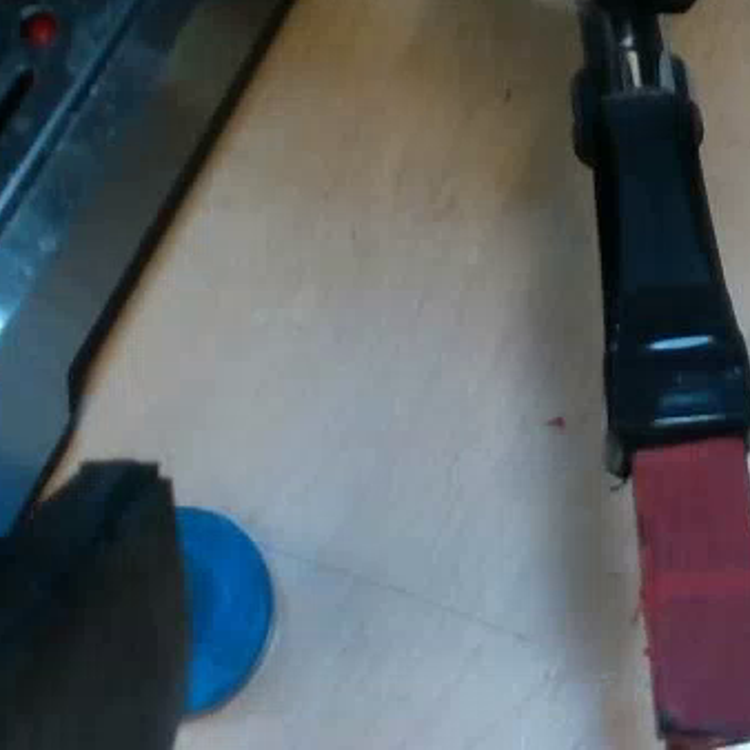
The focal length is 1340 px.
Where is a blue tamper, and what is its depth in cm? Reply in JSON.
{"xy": [225, 606], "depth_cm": 31.7}
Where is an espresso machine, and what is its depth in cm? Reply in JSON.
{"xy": [7, 63], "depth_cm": 34.3}
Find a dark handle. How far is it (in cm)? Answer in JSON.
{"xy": [662, 240], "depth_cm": 24.0}
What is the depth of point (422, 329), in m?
0.364
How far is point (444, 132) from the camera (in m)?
0.391
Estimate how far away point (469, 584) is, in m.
0.333
